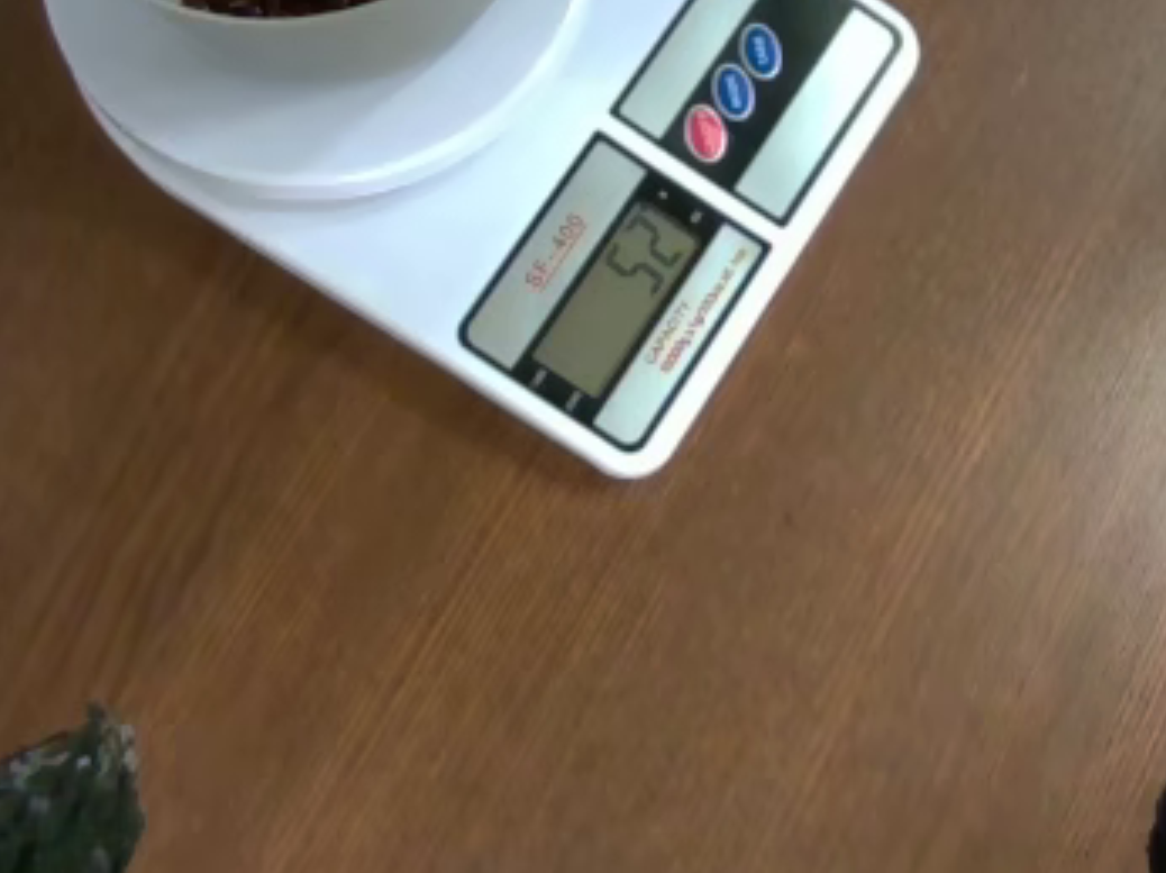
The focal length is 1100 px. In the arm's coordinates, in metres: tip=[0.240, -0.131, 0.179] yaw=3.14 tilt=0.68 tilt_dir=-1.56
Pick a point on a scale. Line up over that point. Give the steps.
Scale: at (544, 193)
Going straight down, the gripper lands at: (667, 711)
Error right in the image ~ -0.032 m
Error up in the image ~ 0.132 m
Image right, in the arm's axes = (cos(yaw), sin(yaw)) = (cos(3.14), sin(3.14)) = (-1.000, 0.002)
Image up, in the arm's axes = (-sin(yaw), cos(yaw)) = (-0.002, -1.000)
Move = error right * image right + error up * image up = -0.032 * (-1.000, 0.002) + 0.132 * (-0.002, -1.000) = (0.032, -0.132) m
Target = tip + move = (0.240, -0.131) + (0.032, -0.132) = (0.272, -0.263) m
Distance to move = sqrt(0.032**2 + (-0.132)**2) = 0.136 m
Lined up to begin with (within 0.02 m)? 0.136 >= 0.02, so no
